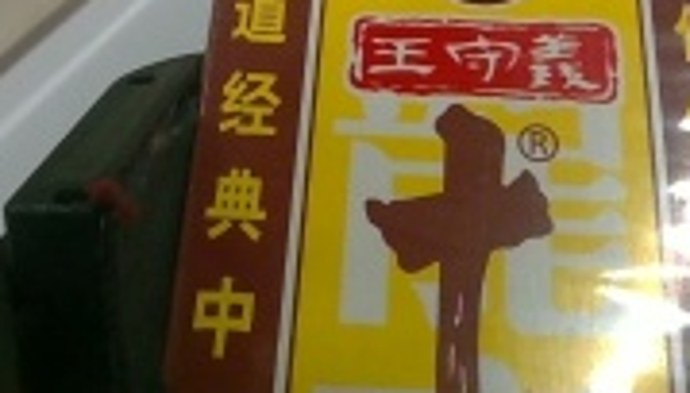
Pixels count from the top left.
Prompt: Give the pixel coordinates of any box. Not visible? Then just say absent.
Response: (476, 109)

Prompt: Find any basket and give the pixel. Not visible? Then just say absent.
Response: absent

